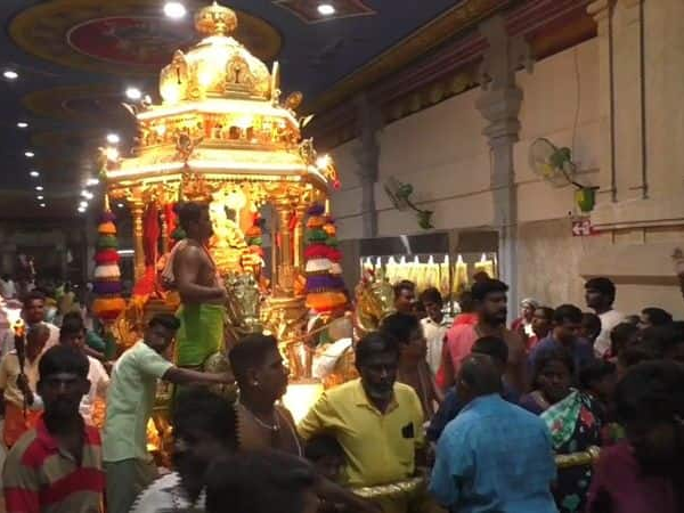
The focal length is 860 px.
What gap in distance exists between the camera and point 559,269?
9666mm

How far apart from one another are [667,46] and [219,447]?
21.1 ft

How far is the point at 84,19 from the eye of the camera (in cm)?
994

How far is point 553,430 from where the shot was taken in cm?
365

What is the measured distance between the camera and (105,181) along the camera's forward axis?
6968mm

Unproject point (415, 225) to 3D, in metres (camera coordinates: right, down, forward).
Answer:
(1.13, -0.48, 13.32)

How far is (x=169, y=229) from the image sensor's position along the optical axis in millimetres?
7880

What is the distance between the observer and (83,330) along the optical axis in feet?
20.0

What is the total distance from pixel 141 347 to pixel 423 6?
6824 millimetres

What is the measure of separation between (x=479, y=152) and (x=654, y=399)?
361 inches

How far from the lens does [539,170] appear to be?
970 centimetres

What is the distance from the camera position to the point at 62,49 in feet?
36.9

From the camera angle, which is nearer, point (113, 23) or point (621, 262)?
point (621, 262)

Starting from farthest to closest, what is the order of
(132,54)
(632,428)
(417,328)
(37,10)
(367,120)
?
(367,120), (132,54), (37,10), (417,328), (632,428)

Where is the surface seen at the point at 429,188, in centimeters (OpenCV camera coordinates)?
(128, -100, 1278)

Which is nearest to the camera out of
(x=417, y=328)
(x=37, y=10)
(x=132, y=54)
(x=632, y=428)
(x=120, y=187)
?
(x=632, y=428)

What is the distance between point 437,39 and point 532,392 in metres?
8.03

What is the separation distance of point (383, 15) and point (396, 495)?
25.8ft

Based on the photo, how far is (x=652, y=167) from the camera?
7.83 m

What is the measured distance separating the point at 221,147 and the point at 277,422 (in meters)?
3.87

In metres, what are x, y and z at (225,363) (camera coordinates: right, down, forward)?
(-0.72, 0.66, 5.32)

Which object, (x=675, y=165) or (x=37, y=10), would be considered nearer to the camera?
(x=675, y=165)

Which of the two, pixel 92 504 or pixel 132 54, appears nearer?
pixel 92 504
